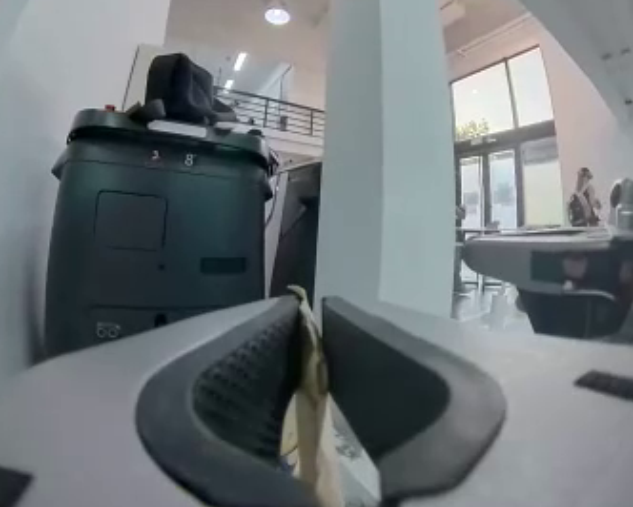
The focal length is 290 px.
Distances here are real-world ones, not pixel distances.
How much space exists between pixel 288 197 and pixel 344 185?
53.2cm

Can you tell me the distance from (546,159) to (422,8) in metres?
5.645

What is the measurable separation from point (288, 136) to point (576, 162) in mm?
5756

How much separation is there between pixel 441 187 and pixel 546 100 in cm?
589.7

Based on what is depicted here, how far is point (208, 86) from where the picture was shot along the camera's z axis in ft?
2.391

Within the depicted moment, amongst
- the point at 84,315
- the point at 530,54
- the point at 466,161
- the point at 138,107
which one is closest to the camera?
the point at 138,107

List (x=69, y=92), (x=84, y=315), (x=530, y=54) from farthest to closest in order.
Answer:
(x=530, y=54) > (x=69, y=92) > (x=84, y=315)

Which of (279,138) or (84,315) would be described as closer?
(84,315)

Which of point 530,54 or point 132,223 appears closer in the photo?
point 132,223

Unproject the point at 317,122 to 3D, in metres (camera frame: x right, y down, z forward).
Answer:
(0.028, -3.107, 6.392)

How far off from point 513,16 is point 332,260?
22.361 ft

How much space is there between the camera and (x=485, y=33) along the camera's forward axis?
444.1 cm

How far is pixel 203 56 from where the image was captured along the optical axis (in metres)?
4.749

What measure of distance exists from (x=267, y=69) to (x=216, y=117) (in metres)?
6.065

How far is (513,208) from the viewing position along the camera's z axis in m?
5.051

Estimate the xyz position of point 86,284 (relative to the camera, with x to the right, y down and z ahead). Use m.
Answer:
(-0.489, 0.098, 0.544)

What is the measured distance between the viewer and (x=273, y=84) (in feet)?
18.930

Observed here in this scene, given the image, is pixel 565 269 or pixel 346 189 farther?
pixel 346 189

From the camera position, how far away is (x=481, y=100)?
16.997 ft

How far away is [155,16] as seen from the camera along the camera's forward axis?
1563 mm

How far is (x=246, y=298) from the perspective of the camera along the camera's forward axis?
74.3 centimetres

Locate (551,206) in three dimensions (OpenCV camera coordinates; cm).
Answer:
(426.0, -57.2, 438.3)

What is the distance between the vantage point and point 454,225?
584mm
